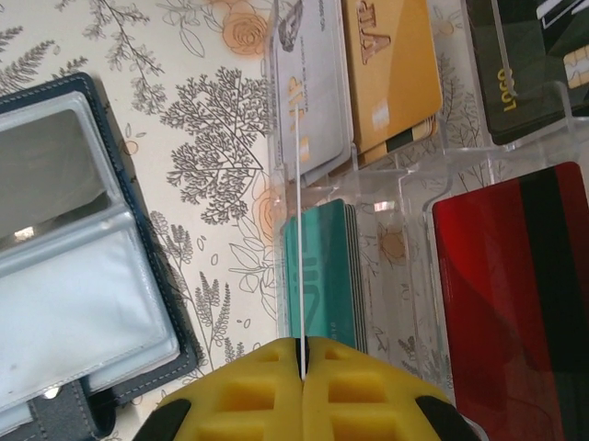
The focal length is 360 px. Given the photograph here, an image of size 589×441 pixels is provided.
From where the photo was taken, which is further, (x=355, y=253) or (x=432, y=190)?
(x=432, y=190)

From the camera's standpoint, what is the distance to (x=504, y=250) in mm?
112

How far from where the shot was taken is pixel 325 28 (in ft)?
0.485

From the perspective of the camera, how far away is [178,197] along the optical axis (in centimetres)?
18.0

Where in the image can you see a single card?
(299,230)

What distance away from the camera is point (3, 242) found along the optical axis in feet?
0.518

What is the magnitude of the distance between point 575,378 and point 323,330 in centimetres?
7.6

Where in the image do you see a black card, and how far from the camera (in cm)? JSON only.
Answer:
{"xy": [525, 73], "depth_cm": 11.5}

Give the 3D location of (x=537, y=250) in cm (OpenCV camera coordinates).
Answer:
(7.0, 0.9, 10.4)

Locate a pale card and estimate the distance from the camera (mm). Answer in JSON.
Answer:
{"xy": [313, 100], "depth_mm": 152}

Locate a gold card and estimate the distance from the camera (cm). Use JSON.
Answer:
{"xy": [391, 73], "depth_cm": 12.6}

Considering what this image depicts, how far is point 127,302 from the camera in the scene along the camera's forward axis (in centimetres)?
15.8

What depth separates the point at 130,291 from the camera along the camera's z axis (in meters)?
0.159

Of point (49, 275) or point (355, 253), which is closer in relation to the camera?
point (355, 253)

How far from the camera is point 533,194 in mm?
105

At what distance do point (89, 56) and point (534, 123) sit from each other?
0.208m

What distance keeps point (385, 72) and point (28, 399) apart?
191mm

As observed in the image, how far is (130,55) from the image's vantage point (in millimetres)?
191

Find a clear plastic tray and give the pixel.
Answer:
[414,165]

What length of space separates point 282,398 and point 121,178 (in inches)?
5.77

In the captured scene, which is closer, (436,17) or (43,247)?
(43,247)

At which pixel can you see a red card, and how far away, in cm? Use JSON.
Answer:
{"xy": [511, 294], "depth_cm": 11.0}

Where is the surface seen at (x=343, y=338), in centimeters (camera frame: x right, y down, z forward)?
(1.7, 4.2, 12.8)
